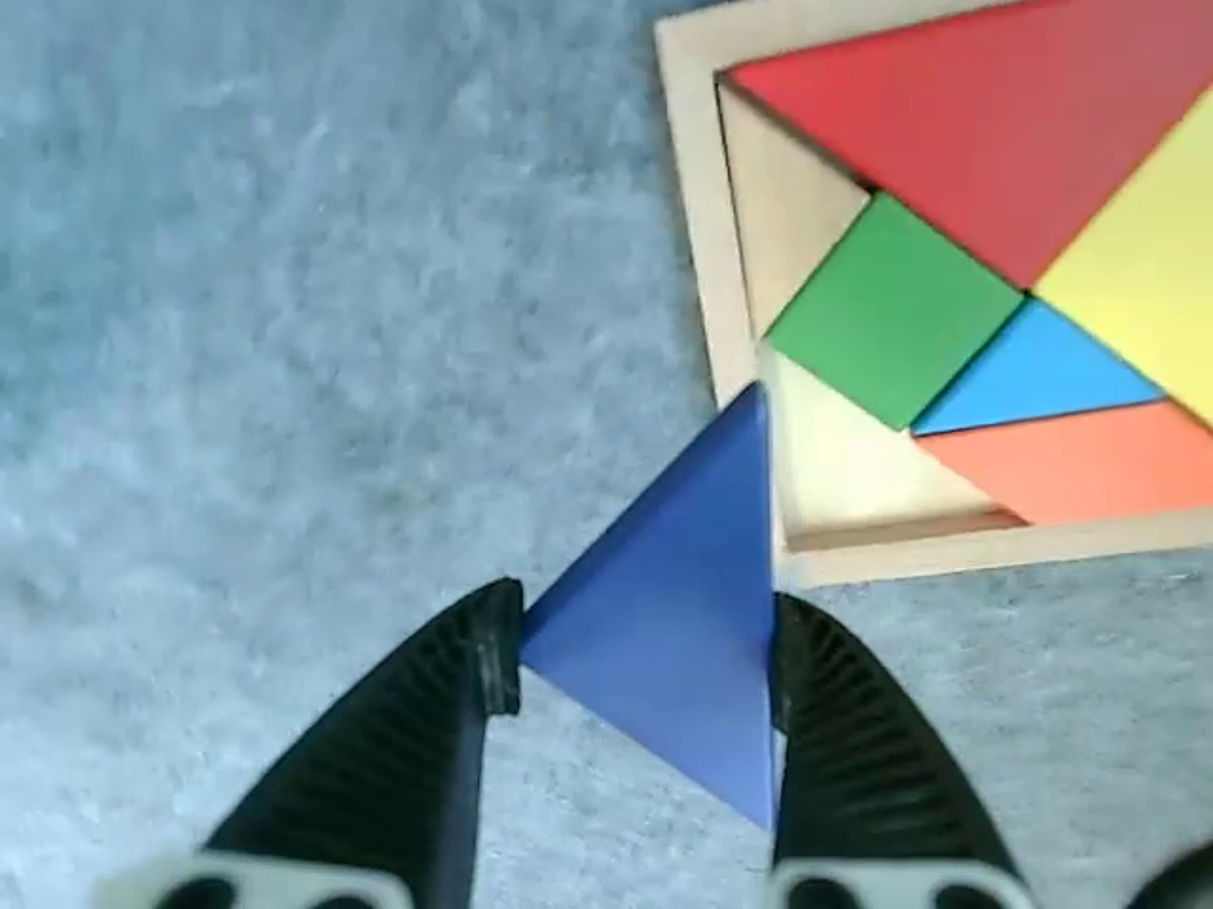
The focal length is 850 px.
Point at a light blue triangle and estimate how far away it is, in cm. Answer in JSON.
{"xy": [1045, 370], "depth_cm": 16.8}
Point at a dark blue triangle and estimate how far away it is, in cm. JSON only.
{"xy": [673, 625], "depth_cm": 11.4}
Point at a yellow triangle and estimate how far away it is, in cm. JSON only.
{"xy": [1157, 264], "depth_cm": 15.8}
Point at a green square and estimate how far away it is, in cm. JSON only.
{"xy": [893, 315], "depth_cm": 16.6}
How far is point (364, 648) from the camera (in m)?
0.22
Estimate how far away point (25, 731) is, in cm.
24.9
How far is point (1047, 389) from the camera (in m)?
0.17
